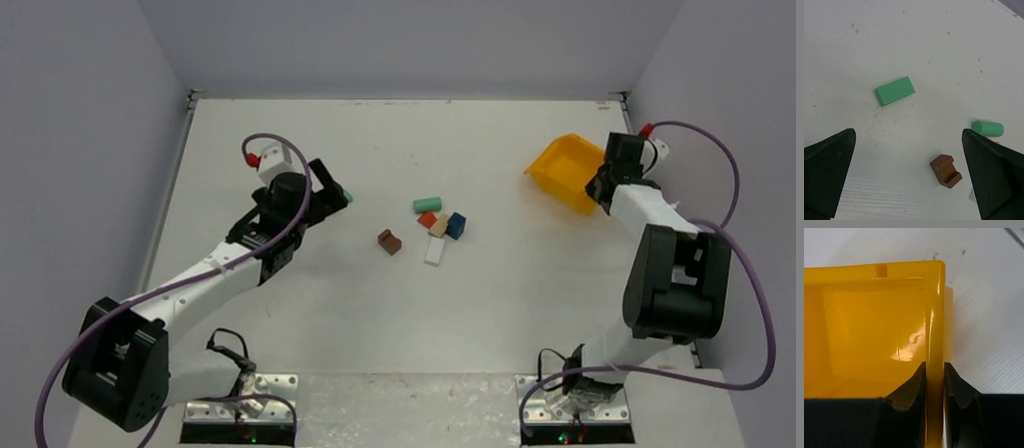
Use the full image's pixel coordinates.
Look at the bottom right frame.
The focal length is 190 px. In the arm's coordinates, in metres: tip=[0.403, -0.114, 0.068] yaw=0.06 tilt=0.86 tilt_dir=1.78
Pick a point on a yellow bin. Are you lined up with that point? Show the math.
Yellow bin: pixel (871, 327)
Where the gripper would land if lowered vertically: (936, 362)
Error right in the image ≈ -0.074 m
Error up in the image ≈ 0.029 m
Image right, in the arm's axes = (cos(yaw), sin(yaw)) = (cos(0.06), sin(0.06)) = (0.998, 0.060)
Image up, in the arm's axes = (-sin(yaw), cos(yaw)) = (-0.060, 0.998)
Move = error right × image right + error up × image up = -0.074 × (0.998, 0.060) + 0.029 × (-0.060, 0.998) = (-0.076, 0.025) m
Target = tip + move = (0.403, -0.114) + (-0.076, 0.025) = (0.327, -0.089) m
Distance to move = √((-0.076)² + 0.025²) = 0.080 m
Lined up (within 0.02 m)? 0.080 ≥ 0.02, so no
